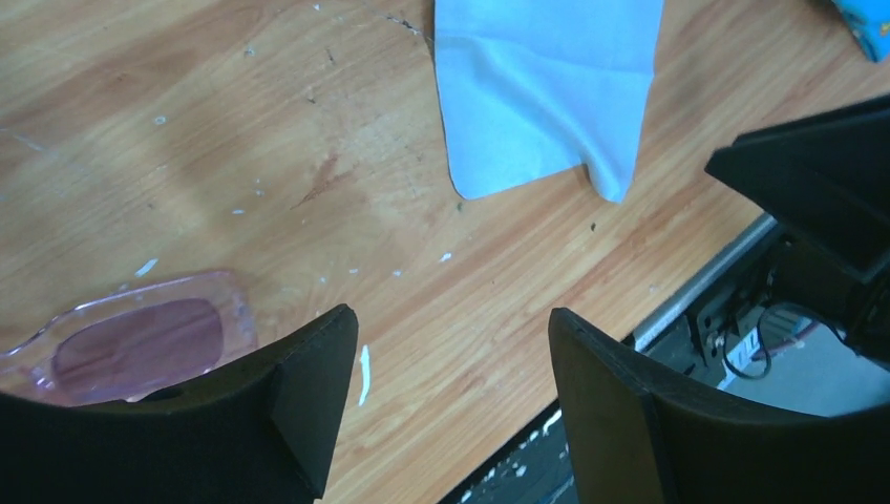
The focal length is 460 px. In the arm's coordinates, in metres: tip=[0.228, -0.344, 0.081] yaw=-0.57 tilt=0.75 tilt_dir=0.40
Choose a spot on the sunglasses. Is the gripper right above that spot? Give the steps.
Sunglasses: at (136, 342)
Where the gripper would land: (381, 257)
Error right in the image: about -0.096 m
Error up in the image: about -0.017 m
Image right, in the arm's axes = (cos(yaw), sin(yaw)) = (cos(-0.57), sin(-0.57)) = (0.842, -0.540)
Image up, in the arm's axes = (-sin(yaw), cos(yaw)) = (0.540, 0.842)
Move = error right * image right + error up * image up = -0.096 * (0.842, -0.540) + (-0.017) * (0.540, 0.842) = (-0.090, 0.038) m
Target = tip + move = (0.228, -0.344) + (-0.090, 0.038) = (0.138, -0.306) m
Length of the move = sqrt((-0.090)^2 + 0.038^2) = 0.098 m
Lined up (within 0.02 m)? 0.098 >= 0.02, so no
